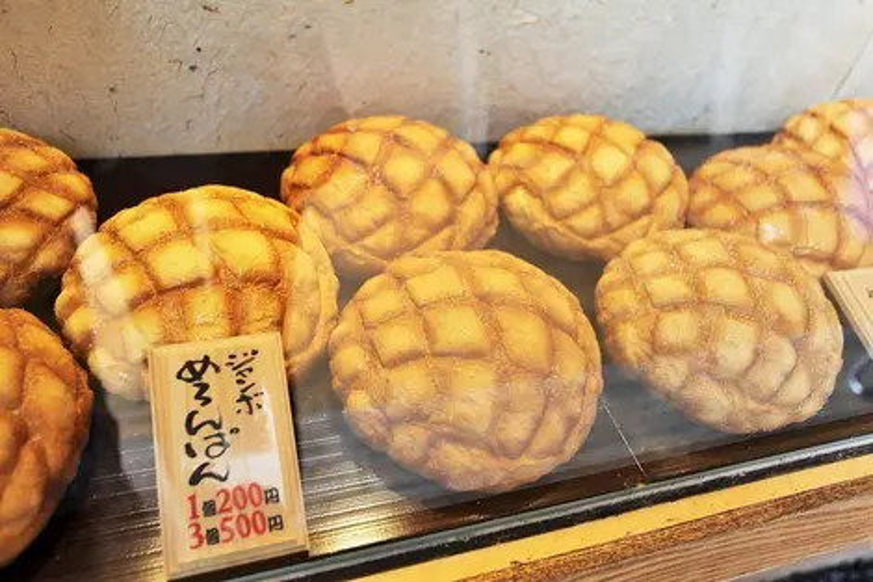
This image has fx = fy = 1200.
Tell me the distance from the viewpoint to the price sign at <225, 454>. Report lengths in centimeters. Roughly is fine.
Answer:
about 43cm
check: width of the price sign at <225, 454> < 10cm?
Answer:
yes
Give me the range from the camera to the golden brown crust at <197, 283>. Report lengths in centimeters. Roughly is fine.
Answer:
about 47cm
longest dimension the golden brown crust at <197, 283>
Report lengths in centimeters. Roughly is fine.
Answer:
about 11cm
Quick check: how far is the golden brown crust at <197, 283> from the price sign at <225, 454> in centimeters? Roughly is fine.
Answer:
about 7cm
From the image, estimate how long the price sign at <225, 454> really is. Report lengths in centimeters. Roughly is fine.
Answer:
about 8cm
